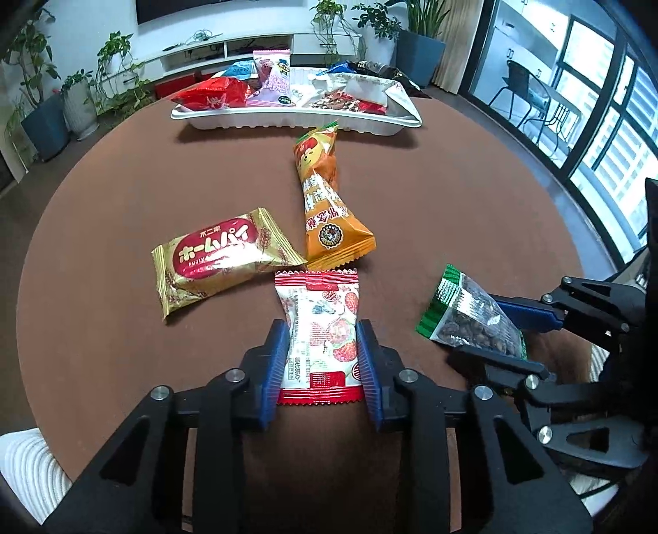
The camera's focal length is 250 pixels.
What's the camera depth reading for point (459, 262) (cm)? Roughly 16.2 centimeters from the viewpoint.
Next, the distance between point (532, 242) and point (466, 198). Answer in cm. Straight line: 8.7 centimeters.
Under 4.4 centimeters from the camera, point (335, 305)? no
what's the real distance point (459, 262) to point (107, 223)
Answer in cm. Roughly 29.4 centimeters in a straight line.
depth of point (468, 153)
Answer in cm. Somewhere near 26.7 centimeters.
